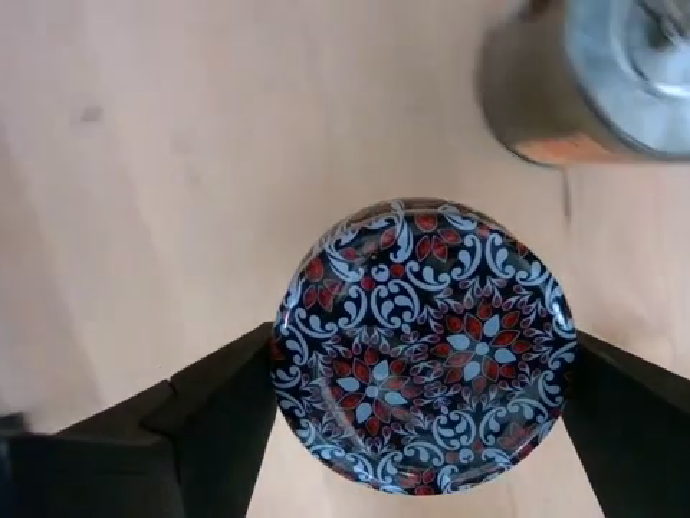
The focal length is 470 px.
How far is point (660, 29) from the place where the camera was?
0.12 meters

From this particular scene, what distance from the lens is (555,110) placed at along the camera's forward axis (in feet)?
0.47

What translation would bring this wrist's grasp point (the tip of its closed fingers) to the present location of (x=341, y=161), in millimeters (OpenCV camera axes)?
(-18, -64, 104)

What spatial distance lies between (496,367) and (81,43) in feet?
0.71

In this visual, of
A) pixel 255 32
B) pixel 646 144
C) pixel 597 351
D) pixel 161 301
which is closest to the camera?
pixel 597 351

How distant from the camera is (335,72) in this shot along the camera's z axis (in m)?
0.20

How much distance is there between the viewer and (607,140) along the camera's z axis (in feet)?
0.43

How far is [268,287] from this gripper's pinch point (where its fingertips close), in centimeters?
12.6

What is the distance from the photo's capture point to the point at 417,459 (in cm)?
9.4

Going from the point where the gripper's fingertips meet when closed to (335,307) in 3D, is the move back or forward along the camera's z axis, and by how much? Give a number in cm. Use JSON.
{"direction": "back", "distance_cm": 2.0}

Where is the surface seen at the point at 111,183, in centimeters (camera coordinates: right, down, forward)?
(-10.5, -3.4, 21.5)

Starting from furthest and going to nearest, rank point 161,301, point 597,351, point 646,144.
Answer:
point 161,301, point 646,144, point 597,351

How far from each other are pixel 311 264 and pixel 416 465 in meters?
0.05

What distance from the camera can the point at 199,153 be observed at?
21.2 cm

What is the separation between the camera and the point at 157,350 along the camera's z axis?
229 mm

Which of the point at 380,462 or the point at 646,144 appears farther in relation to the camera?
the point at 646,144

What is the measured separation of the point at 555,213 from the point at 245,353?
0.18 meters

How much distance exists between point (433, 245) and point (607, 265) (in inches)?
6.86

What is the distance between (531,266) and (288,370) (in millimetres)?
51

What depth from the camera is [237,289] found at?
22.3 cm

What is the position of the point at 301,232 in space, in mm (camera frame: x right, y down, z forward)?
(-20, -12, 218)

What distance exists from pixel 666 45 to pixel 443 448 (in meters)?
0.12

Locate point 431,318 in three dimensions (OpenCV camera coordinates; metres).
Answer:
(0.017, 0.011, 0.088)

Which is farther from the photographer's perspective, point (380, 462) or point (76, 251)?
point (76, 251)

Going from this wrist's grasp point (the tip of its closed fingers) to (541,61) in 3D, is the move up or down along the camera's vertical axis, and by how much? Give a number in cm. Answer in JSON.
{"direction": "up", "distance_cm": 8.1}

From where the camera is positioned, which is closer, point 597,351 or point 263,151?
point 597,351

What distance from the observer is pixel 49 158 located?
21.4 centimetres
